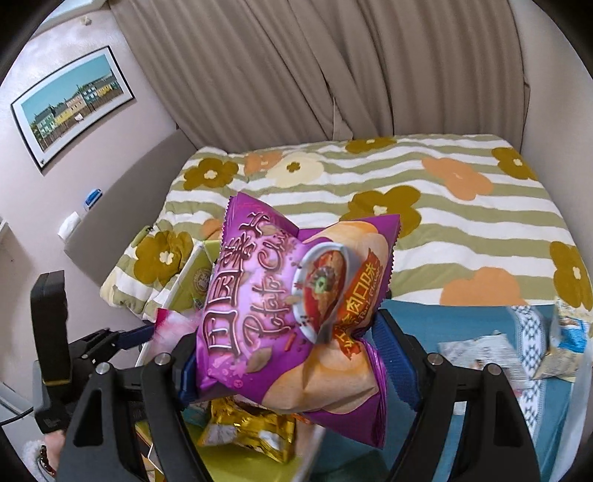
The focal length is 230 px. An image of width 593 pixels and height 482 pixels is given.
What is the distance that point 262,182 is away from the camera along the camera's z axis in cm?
105.4

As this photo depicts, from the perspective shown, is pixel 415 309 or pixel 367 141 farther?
pixel 367 141

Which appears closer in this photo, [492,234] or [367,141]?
[492,234]

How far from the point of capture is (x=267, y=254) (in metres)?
0.079

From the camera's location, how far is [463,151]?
0.760 metres

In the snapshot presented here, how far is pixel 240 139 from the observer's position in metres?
1.385

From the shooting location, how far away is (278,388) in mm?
66

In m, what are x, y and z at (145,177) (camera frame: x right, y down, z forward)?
(-0.874, -0.435, 1.052)

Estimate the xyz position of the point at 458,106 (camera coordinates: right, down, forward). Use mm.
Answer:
(931, -845, 852)

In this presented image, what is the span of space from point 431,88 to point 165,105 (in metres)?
1.659

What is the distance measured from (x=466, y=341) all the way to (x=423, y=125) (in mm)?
1291

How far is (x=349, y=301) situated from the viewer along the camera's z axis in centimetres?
8.6

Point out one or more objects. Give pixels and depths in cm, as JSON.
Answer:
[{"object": "flowered striped quilt", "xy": [407, 207], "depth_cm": 63.9}, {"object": "purple potato chip bag", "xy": [289, 303], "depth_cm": 7.1}, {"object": "blue box", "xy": [445, 334], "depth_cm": 26.4}]

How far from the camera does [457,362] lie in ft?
0.640

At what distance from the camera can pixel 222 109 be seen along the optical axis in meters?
1.195

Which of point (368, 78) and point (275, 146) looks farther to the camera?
point (275, 146)

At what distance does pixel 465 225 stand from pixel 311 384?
69.4cm

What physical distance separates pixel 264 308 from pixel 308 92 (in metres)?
1.299
